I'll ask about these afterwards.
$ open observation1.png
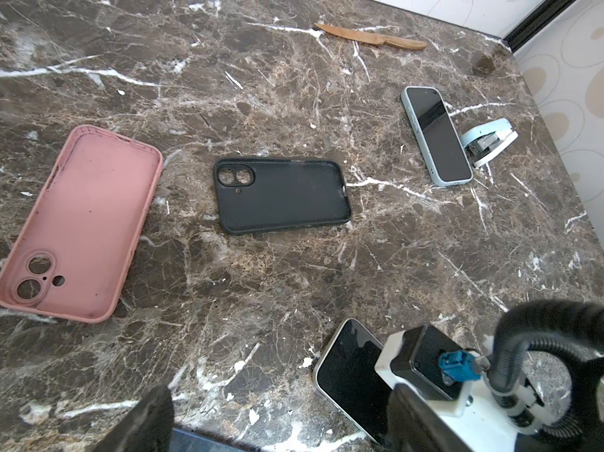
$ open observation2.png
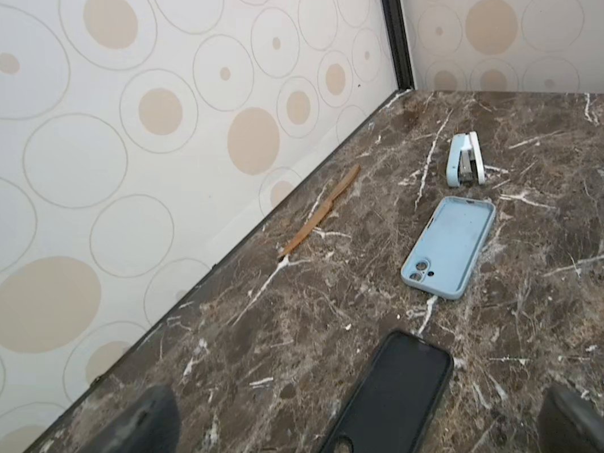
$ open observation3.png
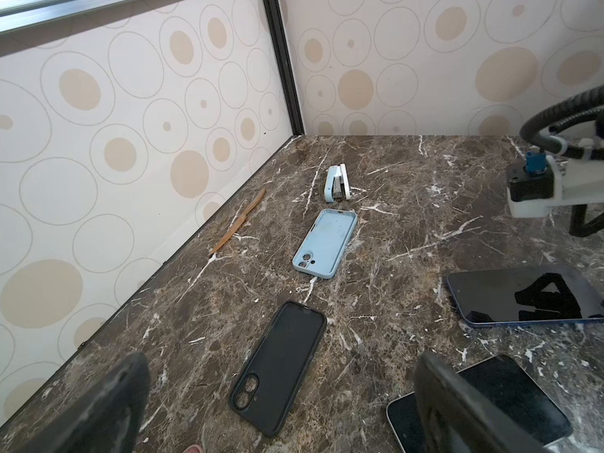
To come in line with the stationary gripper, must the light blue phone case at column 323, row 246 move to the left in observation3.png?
yep

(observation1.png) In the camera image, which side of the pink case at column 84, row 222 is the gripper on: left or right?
right

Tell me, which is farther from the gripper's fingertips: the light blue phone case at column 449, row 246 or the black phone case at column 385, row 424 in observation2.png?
the light blue phone case

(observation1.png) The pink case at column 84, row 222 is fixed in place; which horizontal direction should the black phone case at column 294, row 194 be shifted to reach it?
left

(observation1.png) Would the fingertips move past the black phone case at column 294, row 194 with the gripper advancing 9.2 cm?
nope

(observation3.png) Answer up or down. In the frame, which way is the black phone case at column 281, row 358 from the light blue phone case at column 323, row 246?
down

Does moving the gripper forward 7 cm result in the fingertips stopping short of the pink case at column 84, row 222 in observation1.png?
yep

